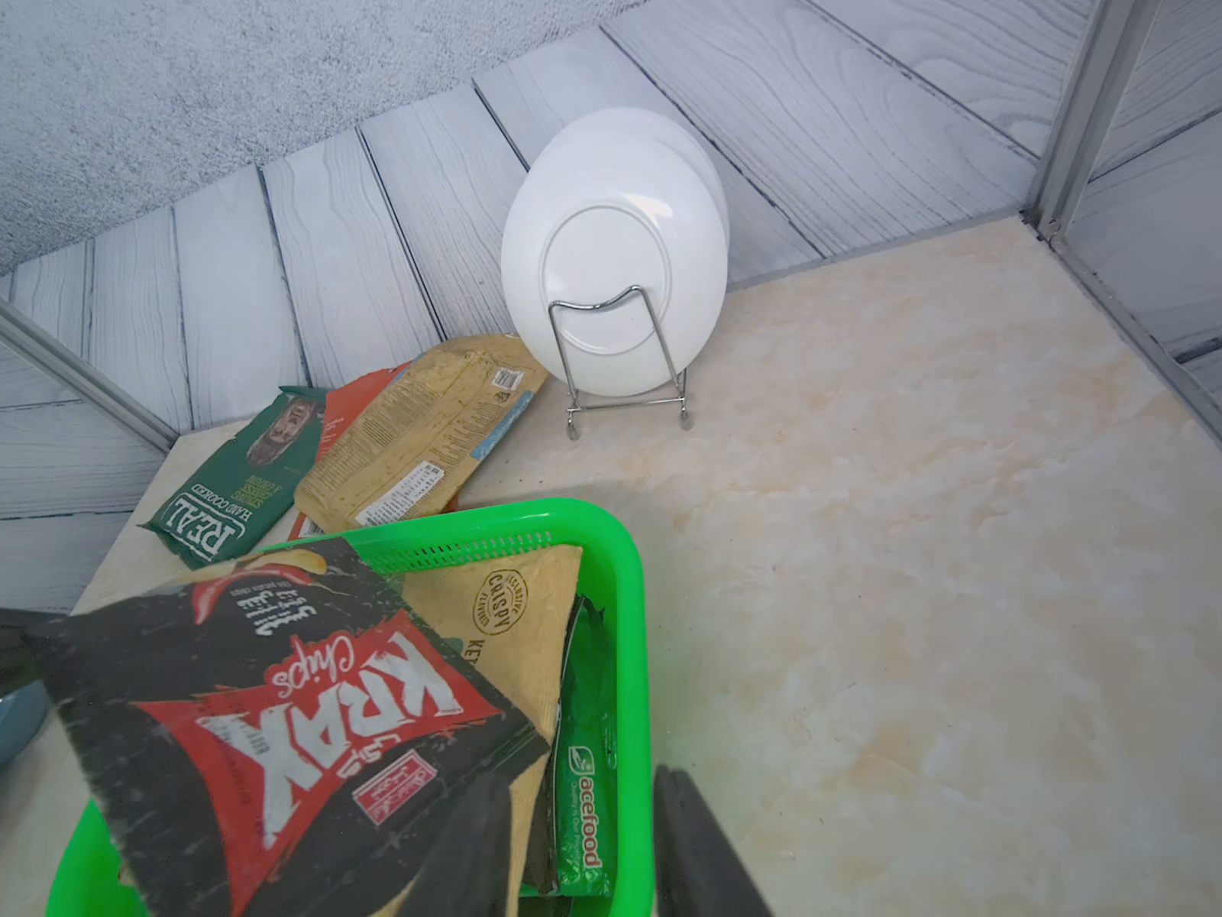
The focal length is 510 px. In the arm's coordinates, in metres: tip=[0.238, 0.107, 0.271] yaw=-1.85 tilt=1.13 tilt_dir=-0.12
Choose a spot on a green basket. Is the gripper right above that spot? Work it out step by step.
Green basket: at (488, 533)
Where the gripper would land: (725, 866)
Error right in the image ≈ -0.132 m
Error up in the image ≈ 0.181 m
Image right, in the arm's axes = (cos(yaw), sin(yaw)) = (cos(-1.85), sin(-1.85)) = (-0.276, -0.961)
Image up, in the arm's axes = (-sin(yaw), cos(yaw)) = (0.961, -0.276)
Move = error right · image right + error up · image up = -0.132 · (-0.276, -0.961) + 0.181 · (0.961, -0.276) = (0.210, 0.077) m
Goal = tip + move = (0.238, 0.107) + (0.210, 0.077) = (0.448, 0.184) m
Length of the move = √(0.210² + 0.077²) = 0.224 m
Lined up (within 0.02 m)? 0.224 ≥ 0.02, so no
